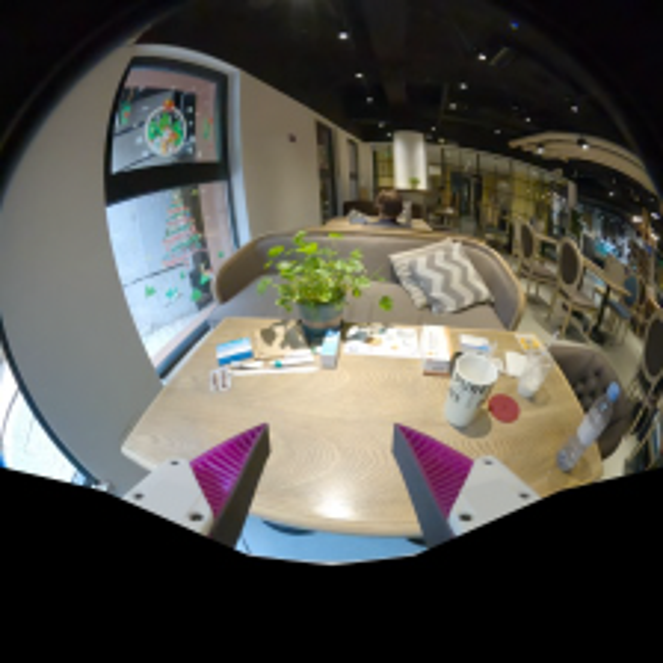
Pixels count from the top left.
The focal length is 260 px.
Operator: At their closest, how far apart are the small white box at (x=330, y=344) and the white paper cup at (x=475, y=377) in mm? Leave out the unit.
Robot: 280
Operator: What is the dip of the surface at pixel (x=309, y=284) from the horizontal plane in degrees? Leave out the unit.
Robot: 63
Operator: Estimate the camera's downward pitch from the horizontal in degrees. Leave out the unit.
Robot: 32
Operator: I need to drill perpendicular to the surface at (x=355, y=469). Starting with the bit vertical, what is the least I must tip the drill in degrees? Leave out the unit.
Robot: 0
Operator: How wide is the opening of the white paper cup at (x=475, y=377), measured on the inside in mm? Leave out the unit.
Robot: 82
